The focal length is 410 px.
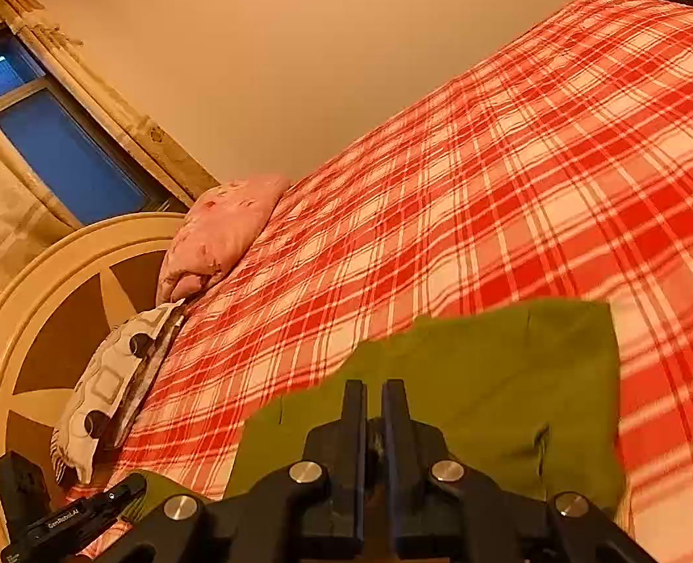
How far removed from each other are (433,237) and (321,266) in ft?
0.855

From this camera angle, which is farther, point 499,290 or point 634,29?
point 634,29

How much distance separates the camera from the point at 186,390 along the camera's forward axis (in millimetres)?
757

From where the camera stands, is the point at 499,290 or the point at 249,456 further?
the point at 249,456

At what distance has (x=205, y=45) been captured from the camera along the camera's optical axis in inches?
65.67

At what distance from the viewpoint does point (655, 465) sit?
0.568 feet

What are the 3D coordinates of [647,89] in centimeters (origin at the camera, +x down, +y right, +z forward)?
(-28.0, 42.7, 41.2)

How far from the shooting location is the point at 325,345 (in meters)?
0.543

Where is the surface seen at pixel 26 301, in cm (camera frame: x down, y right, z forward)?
(6.2, -104.6, 101.4)

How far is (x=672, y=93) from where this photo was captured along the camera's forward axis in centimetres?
36.7

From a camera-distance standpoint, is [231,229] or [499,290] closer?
[499,290]

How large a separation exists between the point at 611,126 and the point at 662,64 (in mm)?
200

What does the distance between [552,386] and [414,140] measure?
2.564ft

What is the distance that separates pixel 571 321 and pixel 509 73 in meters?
0.807

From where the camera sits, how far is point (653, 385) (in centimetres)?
21.0

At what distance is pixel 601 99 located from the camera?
0.478 meters

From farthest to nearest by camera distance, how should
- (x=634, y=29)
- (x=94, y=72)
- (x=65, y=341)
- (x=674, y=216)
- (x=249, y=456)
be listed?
(x=94, y=72) > (x=65, y=341) > (x=634, y=29) > (x=249, y=456) > (x=674, y=216)

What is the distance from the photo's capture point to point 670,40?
17.05 inches

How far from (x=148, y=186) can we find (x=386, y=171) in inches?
52.78

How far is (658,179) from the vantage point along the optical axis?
31.3cm

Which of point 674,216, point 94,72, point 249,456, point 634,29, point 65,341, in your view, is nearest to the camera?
point 674,216

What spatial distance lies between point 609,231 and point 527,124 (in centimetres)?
33.6

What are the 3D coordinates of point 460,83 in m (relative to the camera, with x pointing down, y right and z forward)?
(-0.577, 0.324, 1.042)
